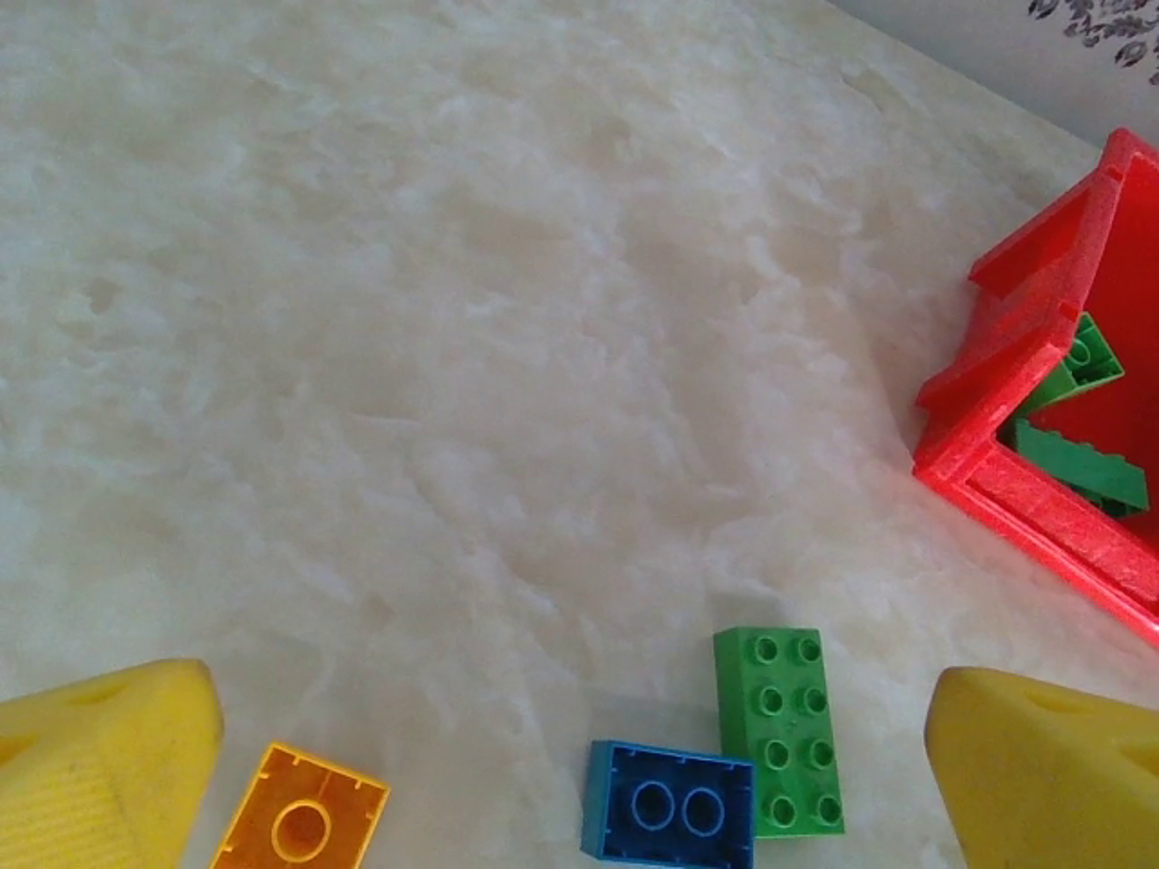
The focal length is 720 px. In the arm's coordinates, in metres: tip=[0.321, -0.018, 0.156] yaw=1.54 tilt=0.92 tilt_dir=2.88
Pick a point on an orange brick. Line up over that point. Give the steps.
Orange brick: at (299, 830)
Spot straight below the gripper: (433, 738)
Error right in the image ≈ -0.034 m
Error up in the image ≈ -0.023 m
Image right, in the arm's axes = (cos(yaw), sin(yaw)) = (cos(1.54), sin(1.54)) = (0.031, 1.000)
Image up, in the arm's axes = (-sin(yaw), cos(yaw)) = (-1.000, 0.031)
Move = error right * image right + error up * image up = -0.034 * (0.031, 1.000) + (-0.023) * (-1.000, 0.031) = (0.022, -0.035) m
New position = tip + move = (0.321, -0.018) + (0.022, -0.035) = (0.343, -0.053) m
Length of the move = sqrt(0.022^2 + (-0.035)^2) = 0.041 m
Lined up before the move (within 0.02 m)? 0.041 >= 0.02, so no
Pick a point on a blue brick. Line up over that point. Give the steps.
Blue brick: at (670, 802)
Spot straight below the gripper: (433, 738)
Error right in the image ≈ 0.069 m
Error up in the image ≈ -0.017 m
Image right, in the arm's axes = (cos(yaw), sin(yaw)) = (cos(1.54), sin(1.54)) = (0.031, 1.000)
Image up, in the arm's axes = (-sin(yaw), cos(yaw)) = (-1.000, 0.031)
Move = error right * image right + error up * image up = 0.069 * (0.031, 1.000) + (-0.017) * (-1.000, 0.031) = (0.019, 0.068) m
New position = tip + move = (0.321, -0.018) + (0.019, 0.068) = (0.340, 0.050) m
Length of the move = sqrt(0.019^2 + 0.068^2) = 0.071 m
Lined up before the move (within 0.02 m)? 0.071 >= 0.02, so no
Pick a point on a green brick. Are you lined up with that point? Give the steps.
Green brick: at (781, 728)
Spot straight below the gripper: (433, 738)
Error right in the image ≈ 0.108 m
Error up in the image ≈ 0.004 m
Image right, in the arm's axes = (cos(yaw), sin(yaw)) = (cos(1.54), sin(1.54)) = (0.031, 1.000)
Image up, in the arm's axes = (-sin(yaw), cos(yaw)) = (-1.000, 0.031)
Move = error right * image right + error up * image up = 0.108 * (0.031, 1.000) + 0.004 * (-1.000, 0.031) = (-0.001, 0.108) m
New position = tip + move = (0.321, -0.018) + (-0.001, 0.108) = (0.320, 0.090) m
Length of the move = sqrt((-0.001)^2 + 0.108^2) = 0.108 m
Lined up (within 0.02 m)? 0.108 >= 0.02, so no
